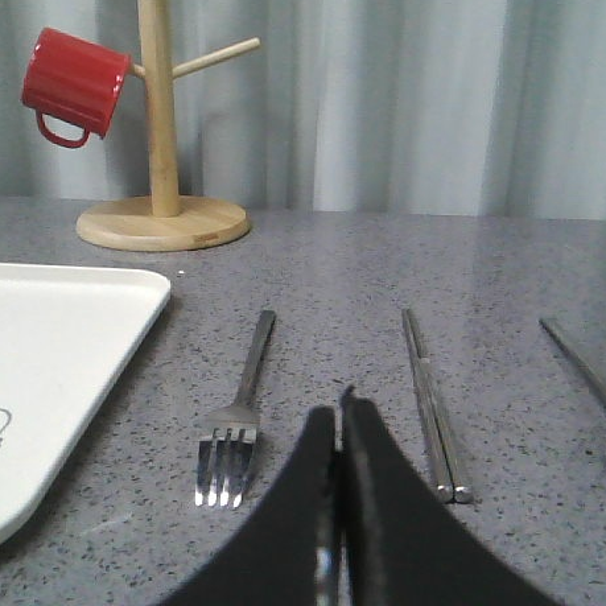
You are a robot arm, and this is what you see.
> Test item: indicate whether the white plate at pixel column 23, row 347 is located left or right of the gripper.
A. left B. right
A. left
> Should the hand be moved left or right to match up with the fork?
A. left B. right
A. left
> Robot self-check: advance 20 cm in gripper direction; still short of the fork?
A. Yes B. No
B. No
> Along the approach vector, what's the offset from the TCP to the white plate?
A. 23 cm B. 14 cm C. 61 cm D. 37 cm
A. 23 cm
